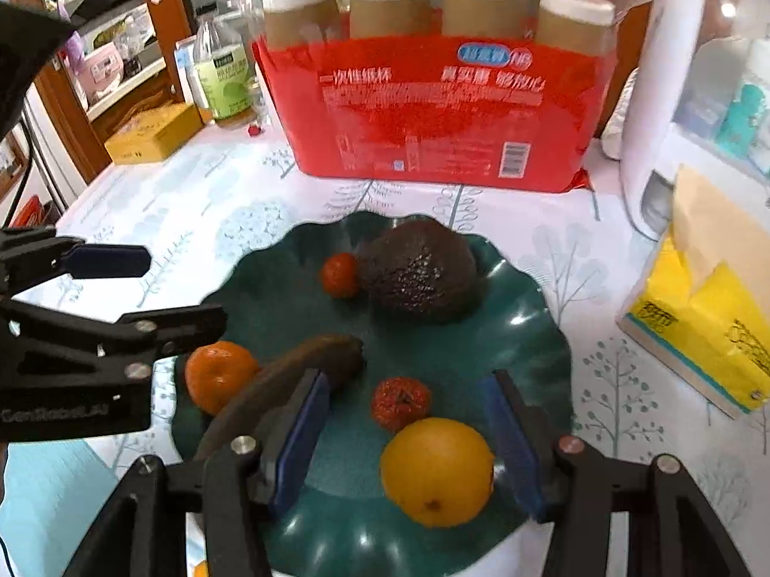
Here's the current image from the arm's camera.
Across the image, toward the avocado, which way does the tangerine need to go? Left or right?
Right

From the camera's view, compared with the tangerine, is the small red tomato located at [340, 275] right or left?
Right

To get the red lychee over to the tangerine, would it have to go right or left in the image?
Left

Does the avocado measure wider than 1.3 in? Yes or no?
Yes

Compared to the small red tomato located at [340, 275], which way vertically is the red lychee in the image, down or up?
Down

quick depth q: does the yellow-orange fruit located at [436, 472] need to go farther from the cam or closer to the cam to get to the dark green wavy plate located at [462, 350]?
Farther

